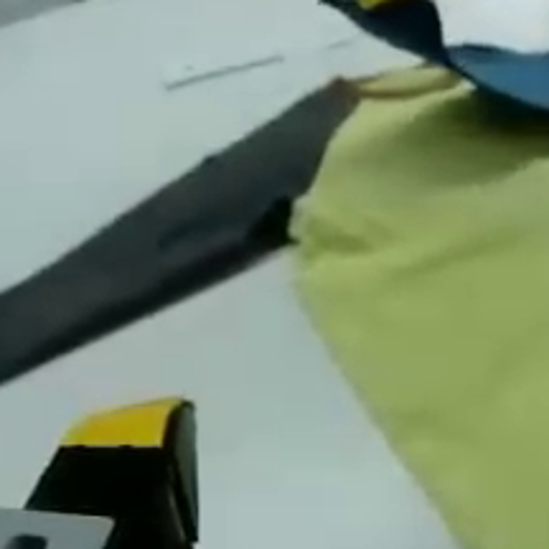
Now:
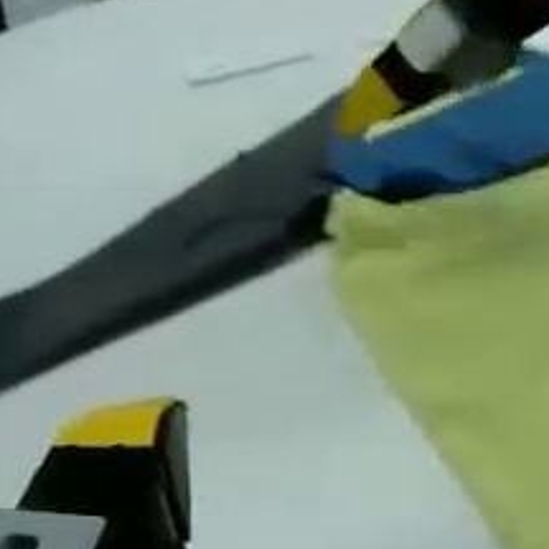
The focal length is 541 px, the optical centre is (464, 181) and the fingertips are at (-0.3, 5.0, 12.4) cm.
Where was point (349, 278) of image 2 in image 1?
[313, 283]
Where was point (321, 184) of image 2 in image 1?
[286, 186]
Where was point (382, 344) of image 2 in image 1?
[347, 350]
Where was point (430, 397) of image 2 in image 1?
[396, 405]
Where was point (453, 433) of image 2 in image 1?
[420, 441]
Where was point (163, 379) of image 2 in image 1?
[144, 383]
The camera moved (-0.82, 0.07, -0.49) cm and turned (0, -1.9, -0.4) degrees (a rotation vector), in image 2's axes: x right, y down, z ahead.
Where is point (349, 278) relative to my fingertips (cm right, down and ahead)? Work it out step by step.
In image 1: (313, 283)
Lens distortion: too large to triangulate
Depth ≈ 27.6 cm
Right of the camera ≈ -6.0 cm
Down from the camera ≈ 5.1 cm
From the fingertips = (right, down, depth) - fingertips = (-6.0, 5.1, 27.6) - (-0.3, 5.0, 12.4) = (-5.7, 0.1, 15.2) cm
Would closing now pinch that exact spot? no
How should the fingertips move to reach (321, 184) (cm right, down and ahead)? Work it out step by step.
In image 1: (286, 186)
Lens distortion: too large to triangulate
Depth ≈ 33.7 cm
Right of the camera ≈ -9.1 cm
Down from the camera ≈ 0.2 cm
From the fingertips = (right, down, depth) - fingertips = (-9.1, 0.2, 33.7) - (-0.3, 5.0, 12.4) = (-8.8, -4.8, 21.3) cm
Would closing now pinch that exact spot? no
